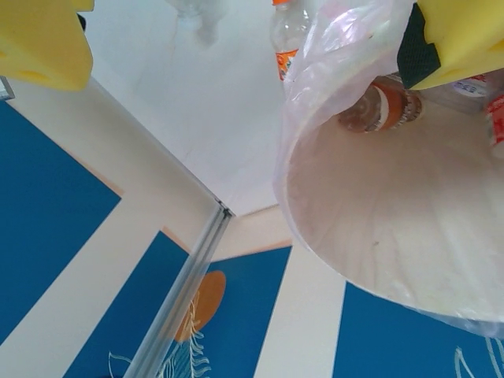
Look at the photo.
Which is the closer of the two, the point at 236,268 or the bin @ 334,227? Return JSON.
{"answer": "bin @ 334,227"}
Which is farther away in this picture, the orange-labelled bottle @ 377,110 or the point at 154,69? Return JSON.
{"answer": "point at 154,69"}
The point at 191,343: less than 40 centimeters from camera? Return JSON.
{"answer": false}
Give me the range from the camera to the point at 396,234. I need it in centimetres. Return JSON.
{"answer_cm": 33.9}
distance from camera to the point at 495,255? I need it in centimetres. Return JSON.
{"answer_cm": 29.6}
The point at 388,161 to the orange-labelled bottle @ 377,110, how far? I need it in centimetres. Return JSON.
{"answer_cm": 8.0}
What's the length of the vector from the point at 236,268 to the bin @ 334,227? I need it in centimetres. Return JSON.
{"answer_cm": 38.5}
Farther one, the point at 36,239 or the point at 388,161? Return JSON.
{"answer": "point at 36,239"}
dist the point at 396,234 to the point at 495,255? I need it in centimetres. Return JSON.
{"answer_cm": 8.8}
